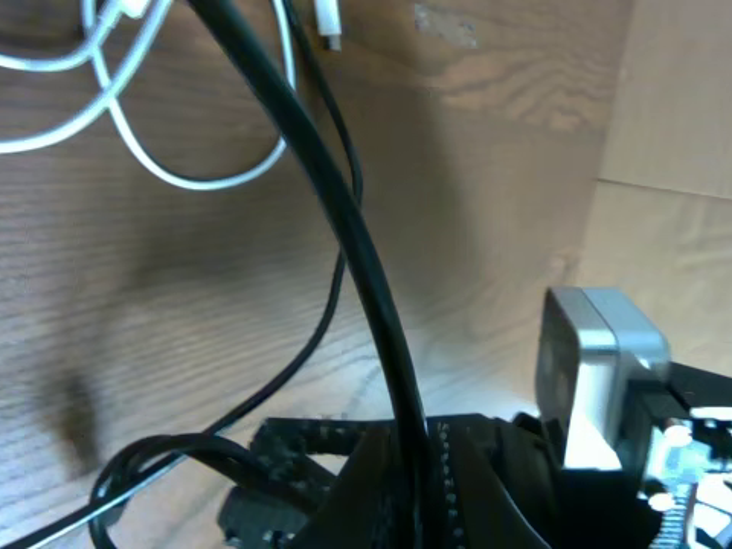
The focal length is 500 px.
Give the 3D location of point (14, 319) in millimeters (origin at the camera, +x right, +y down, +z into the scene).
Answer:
(-109, 14, 165)

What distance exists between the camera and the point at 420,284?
0.364m

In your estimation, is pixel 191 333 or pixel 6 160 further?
pixel 191 333

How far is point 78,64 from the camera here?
0.160 metres

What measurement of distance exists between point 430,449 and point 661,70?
0.754 metres

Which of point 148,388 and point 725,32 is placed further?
point 725,32

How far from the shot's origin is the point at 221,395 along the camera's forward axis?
0.791 ft

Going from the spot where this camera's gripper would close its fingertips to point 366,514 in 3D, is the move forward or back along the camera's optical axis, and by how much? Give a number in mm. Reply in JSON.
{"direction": "back", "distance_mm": 32}

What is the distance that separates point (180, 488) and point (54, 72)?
0.581ft

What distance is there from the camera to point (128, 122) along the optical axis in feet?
0.576

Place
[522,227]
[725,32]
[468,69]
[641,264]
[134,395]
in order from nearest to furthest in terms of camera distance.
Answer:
[134,395]
[468,69]
[522,227]
[725,32]
[641,264]

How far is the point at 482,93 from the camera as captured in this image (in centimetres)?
36.7

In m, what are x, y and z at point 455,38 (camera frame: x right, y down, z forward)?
(0.058, -0.154, 0.318)

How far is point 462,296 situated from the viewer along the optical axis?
0.431 meters

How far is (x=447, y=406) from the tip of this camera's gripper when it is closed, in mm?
392

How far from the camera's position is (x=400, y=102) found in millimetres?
290

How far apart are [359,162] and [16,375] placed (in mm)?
178

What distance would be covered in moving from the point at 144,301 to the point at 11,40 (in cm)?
9.1

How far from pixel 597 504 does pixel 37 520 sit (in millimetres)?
191

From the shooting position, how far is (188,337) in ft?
0.715

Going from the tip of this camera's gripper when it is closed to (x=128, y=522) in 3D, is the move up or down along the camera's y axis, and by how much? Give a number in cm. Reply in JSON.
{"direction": "down", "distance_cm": 7.1}

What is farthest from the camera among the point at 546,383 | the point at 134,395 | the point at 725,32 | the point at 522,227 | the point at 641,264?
the point at 641,264

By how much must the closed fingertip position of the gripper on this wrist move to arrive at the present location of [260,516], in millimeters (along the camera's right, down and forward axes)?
(-38, 31, 42)

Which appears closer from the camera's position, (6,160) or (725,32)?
(6,160)

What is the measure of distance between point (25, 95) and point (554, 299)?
16.3 cm

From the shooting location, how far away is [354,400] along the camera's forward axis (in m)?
0.334

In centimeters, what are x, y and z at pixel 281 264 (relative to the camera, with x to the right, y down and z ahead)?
(-4.1, -0.5, 24.9)
